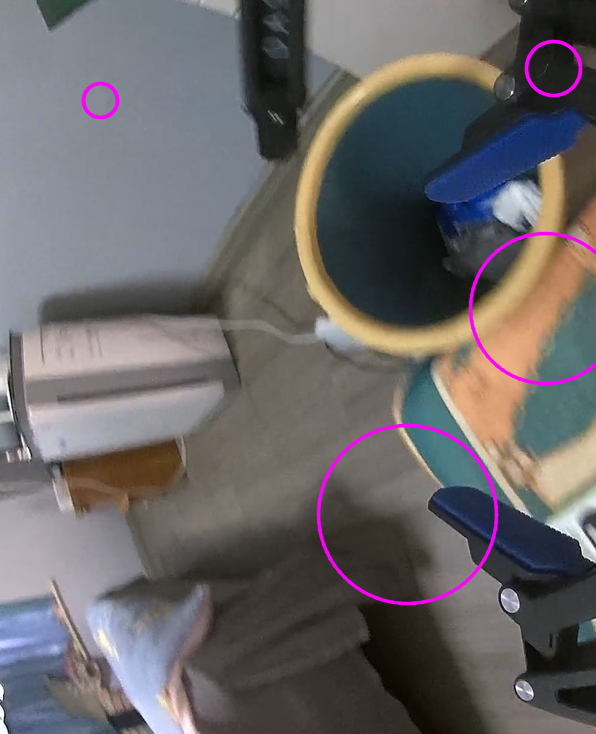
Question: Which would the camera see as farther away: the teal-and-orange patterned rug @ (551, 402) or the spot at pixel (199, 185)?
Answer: the spot at pixel (199, 185)

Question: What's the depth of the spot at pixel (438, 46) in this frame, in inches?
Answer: 13.5 in

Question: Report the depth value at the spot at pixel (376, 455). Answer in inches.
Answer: 25.8 in

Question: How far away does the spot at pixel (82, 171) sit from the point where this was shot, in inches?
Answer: 19.9 in

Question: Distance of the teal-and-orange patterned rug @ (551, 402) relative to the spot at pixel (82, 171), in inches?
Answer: 28.9 in

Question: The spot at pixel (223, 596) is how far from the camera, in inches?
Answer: 28.5 in

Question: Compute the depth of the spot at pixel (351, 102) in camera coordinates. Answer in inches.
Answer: 11.1 in

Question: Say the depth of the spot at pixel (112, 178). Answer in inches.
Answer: 21.8 in

